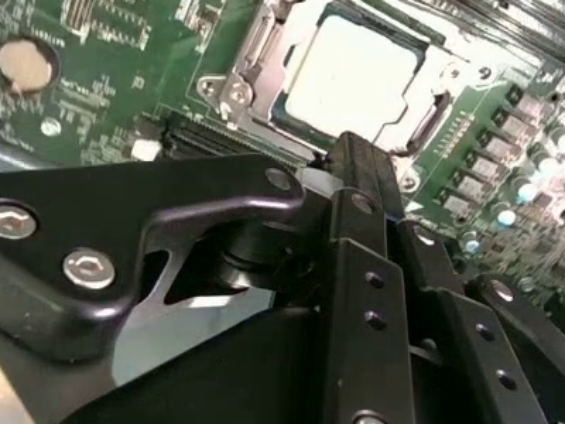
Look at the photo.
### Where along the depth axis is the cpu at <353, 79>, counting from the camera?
It's roughly 21.1 centimetres from the lens.

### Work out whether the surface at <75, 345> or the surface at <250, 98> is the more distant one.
Looks like the surface at <250, 98>.

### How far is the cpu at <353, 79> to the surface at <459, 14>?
approx 4.6 centimetres

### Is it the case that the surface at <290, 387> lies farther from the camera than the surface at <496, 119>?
No.

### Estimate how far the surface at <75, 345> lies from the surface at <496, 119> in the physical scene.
Straight line: 19.8 centimetres.

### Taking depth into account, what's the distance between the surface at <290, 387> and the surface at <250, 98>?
Just about 16.2 centimetres.

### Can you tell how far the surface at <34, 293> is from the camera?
6.7 centimetres.

